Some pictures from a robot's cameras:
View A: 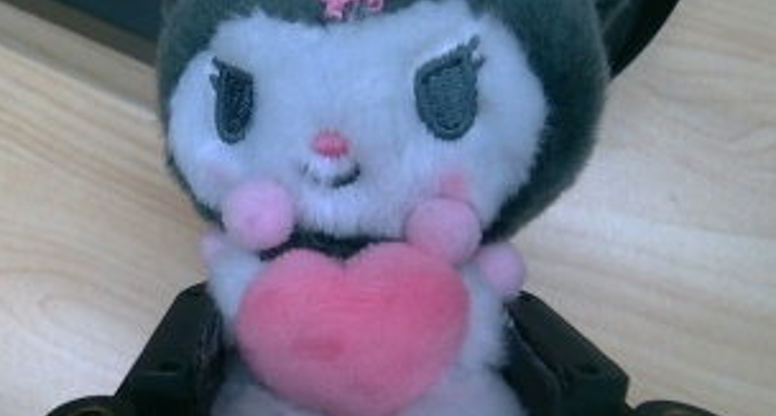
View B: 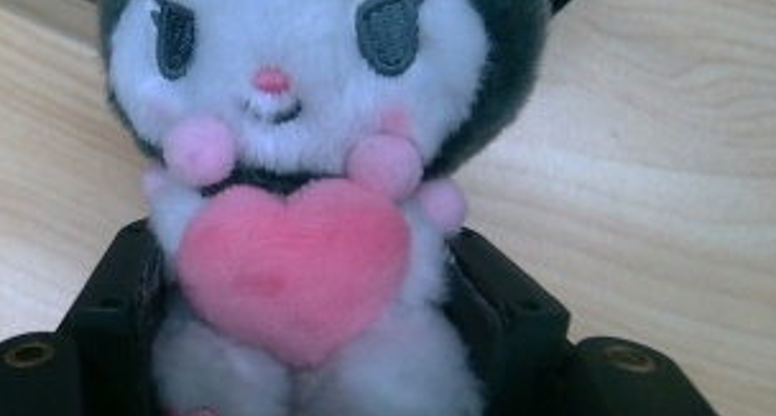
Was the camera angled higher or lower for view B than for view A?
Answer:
lower
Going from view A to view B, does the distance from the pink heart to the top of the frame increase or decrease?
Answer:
decrease
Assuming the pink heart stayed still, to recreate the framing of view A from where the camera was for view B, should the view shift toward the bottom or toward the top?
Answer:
toward the top
